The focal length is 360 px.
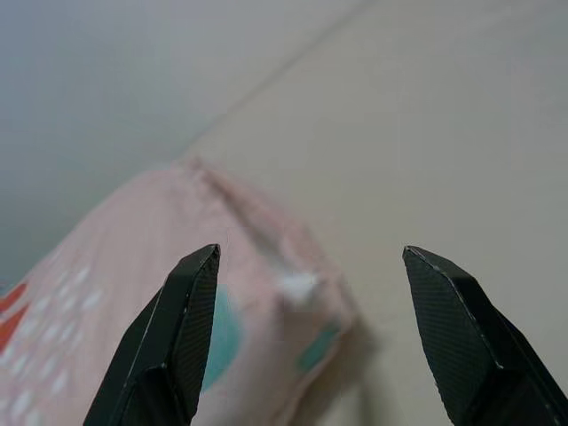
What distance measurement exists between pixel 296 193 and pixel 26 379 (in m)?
0.32

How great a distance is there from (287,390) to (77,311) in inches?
8.18

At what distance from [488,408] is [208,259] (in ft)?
0.23

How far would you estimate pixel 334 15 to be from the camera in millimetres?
849

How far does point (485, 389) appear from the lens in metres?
0.07

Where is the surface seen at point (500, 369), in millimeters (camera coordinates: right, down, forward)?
(40, 29, 65)

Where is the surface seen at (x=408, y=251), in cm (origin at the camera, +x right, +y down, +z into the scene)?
(3.9, 1.3, 11.2)

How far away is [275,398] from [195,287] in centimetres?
12.0

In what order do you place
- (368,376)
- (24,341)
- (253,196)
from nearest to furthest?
1. (368,376)
2. (24,341)
3. (253,196)

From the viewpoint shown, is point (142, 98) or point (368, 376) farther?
point (142, 98)

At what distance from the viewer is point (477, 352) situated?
72 mm

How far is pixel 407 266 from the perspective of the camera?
0.11 meters

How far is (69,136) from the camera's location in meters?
0.83

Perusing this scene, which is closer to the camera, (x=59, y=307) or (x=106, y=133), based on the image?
(x=59, y=307)

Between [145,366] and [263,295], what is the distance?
107mm

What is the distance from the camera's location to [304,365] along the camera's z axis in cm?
18.4

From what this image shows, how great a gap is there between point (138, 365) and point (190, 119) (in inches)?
34.15

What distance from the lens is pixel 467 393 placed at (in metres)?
0.07

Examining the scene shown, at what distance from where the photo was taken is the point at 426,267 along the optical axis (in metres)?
0.10

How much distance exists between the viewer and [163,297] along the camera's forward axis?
0.263 ft

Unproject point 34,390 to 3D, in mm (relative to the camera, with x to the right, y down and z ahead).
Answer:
(-175, 128, 254)

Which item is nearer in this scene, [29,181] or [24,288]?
[24,288]

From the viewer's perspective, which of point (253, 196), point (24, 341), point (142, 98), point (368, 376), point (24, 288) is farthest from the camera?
point (142, 98)
